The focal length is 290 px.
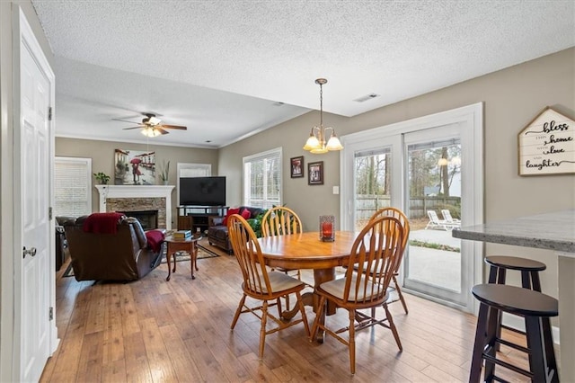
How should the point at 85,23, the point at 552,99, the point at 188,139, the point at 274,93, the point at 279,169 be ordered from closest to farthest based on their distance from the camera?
the point at 85,23 < the point at 552,99 < the point at 274,93 < the point at 279,169 < the point at 188,139

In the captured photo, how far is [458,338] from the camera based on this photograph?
232cm

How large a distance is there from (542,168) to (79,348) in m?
3.90

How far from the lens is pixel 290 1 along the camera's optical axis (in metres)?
1.68

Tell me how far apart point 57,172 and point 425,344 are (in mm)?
8191

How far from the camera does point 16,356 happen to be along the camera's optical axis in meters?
1.42

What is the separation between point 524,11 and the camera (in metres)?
1.76

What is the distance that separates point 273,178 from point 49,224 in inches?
166

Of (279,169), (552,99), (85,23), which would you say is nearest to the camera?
(85,23)

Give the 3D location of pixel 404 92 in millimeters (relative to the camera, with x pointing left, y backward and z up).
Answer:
(-1271, -3127, 1077)

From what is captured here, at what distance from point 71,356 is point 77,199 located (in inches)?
242

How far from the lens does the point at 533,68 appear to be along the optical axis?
240cm

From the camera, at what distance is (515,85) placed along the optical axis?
250 cm

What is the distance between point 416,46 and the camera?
7.13 ft

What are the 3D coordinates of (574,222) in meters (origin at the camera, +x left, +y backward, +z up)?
(-1.23, -1.23, -0.13)

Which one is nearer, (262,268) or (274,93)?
(262,268)

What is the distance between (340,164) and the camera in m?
4.18

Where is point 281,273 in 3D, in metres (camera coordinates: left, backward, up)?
(0.05, -2.54, -0.72)

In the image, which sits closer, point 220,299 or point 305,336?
point 305,336

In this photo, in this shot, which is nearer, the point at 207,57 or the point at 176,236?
the point at 207,57

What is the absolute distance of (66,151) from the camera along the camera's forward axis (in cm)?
692

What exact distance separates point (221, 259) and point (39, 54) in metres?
3.85

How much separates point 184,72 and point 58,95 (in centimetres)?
278
